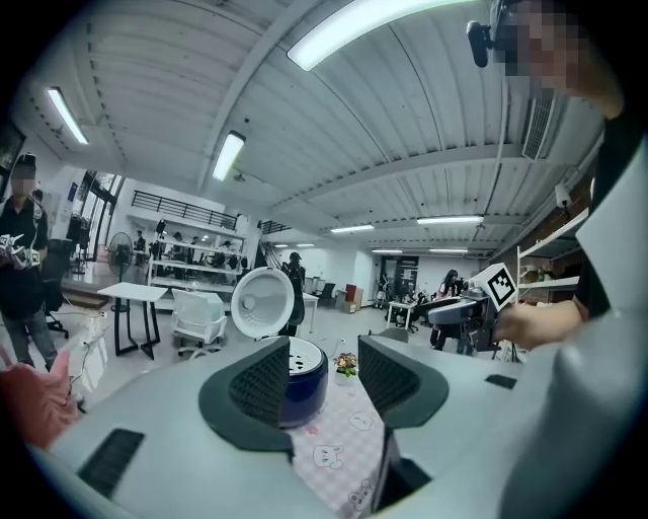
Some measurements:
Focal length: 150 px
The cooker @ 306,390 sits 33.2cm from the camera.
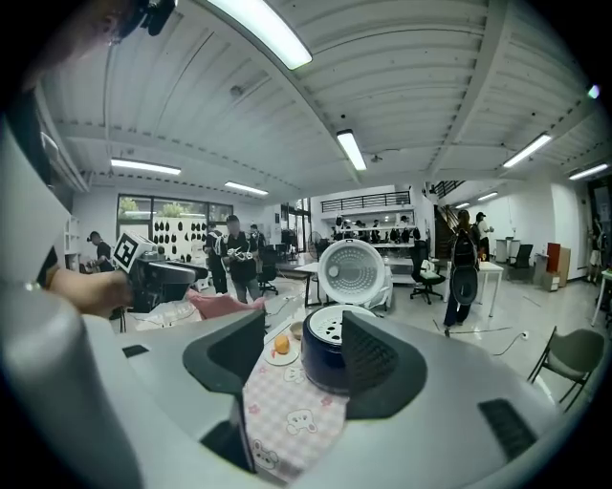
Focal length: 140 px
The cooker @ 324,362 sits 32.0cm from the camera.
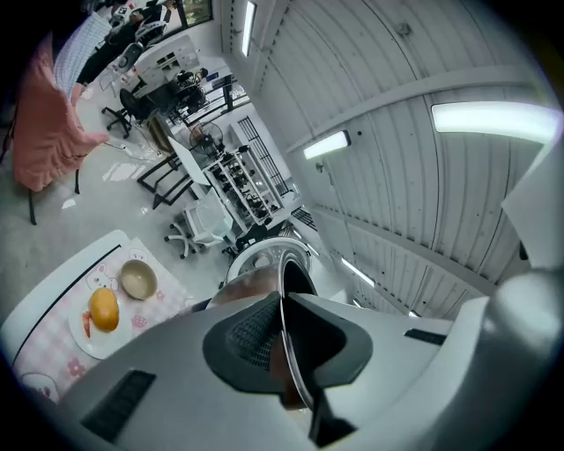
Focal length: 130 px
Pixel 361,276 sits 287.8cm from the camera.
